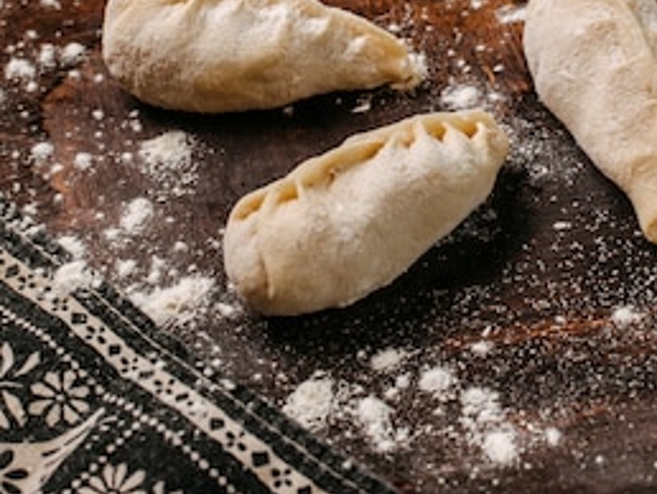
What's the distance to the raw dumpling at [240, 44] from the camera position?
67 cm

